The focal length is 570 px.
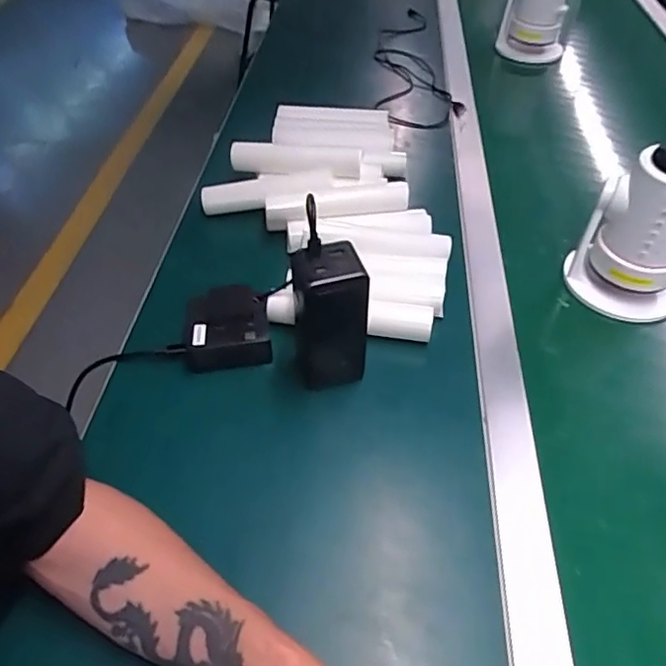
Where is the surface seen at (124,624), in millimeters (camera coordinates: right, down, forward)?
(-130, 181, 356)

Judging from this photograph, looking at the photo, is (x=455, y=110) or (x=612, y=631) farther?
(x=455, y=110)

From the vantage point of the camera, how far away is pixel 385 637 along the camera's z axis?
38.8 centimetres

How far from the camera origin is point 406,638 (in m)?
0.389

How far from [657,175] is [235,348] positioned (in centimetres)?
42.1

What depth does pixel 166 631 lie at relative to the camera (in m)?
0.350

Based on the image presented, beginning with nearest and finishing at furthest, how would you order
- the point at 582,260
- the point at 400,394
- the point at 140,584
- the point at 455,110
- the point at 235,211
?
1. the point at 140,584
2. the point at 400,394
3. the point at 582,260
4. the point at 235,211
5. the point at 455,110

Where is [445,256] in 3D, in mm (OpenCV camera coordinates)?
(120, -82, 612)

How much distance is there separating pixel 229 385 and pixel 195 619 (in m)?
0.233

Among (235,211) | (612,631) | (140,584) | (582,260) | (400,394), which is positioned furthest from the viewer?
(235,211)

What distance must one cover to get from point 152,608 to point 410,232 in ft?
1.473

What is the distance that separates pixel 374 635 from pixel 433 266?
360 mm

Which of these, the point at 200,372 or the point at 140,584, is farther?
the point at 200,372

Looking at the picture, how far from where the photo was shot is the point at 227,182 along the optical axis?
2.338 ft

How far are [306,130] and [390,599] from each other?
61.6 cm

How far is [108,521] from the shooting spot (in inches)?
14.77

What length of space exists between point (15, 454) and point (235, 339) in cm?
22.2

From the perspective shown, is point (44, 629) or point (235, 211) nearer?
point (44, 629)

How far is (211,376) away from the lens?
0.548 m

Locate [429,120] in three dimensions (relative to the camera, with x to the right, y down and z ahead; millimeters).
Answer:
(150, -332, 892)

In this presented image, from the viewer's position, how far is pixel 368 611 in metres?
0.399

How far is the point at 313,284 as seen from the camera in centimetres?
43.3

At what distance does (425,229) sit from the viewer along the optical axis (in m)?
0.645
